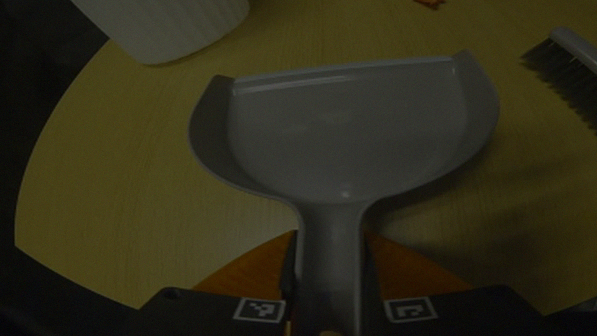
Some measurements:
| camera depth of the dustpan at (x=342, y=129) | 19.7 cm |
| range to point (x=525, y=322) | 5.3 cm |
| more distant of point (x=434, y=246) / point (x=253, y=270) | Point (x=434, y=246) |
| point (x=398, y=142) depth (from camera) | 18.2 cm |
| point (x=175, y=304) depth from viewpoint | 7.9 cm |
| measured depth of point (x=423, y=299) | 7.8 cm |
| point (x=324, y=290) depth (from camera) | 11.3 cm |
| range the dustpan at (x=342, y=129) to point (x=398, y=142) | 4.0 cm |
